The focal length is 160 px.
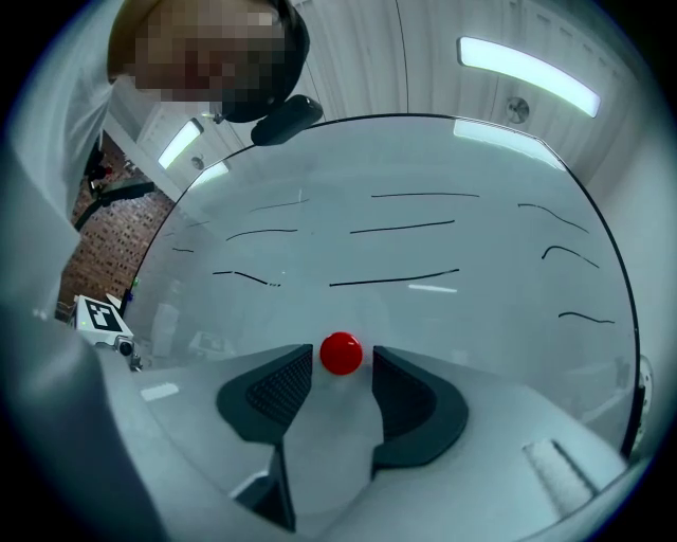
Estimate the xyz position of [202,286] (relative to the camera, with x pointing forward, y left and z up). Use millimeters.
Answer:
(185, 196, -26)

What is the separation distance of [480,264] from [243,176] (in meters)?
0.468

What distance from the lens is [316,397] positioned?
11.0 cm

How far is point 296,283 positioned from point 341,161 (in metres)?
0.212

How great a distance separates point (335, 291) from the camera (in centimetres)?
13.5

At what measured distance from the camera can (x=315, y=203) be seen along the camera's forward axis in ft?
0.643

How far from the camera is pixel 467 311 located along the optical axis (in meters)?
0.102

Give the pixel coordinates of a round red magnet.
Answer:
(342, 353)

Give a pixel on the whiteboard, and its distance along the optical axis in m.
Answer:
(444, 191), 0.157 m

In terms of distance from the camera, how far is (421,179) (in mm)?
174

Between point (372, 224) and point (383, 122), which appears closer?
point (372, 224)

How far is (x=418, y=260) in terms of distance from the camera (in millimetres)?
130

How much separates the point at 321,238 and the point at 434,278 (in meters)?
0.115

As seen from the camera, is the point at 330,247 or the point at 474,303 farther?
the point at 330,247

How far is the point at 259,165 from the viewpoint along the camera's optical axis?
1.061 ft

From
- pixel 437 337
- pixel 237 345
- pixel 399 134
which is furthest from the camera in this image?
pixel 399 134

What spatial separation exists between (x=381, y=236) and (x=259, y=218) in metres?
0.175

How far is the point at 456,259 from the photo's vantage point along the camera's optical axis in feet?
0.396

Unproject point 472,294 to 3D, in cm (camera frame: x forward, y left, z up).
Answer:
(10.6, -10.5, -2.1)
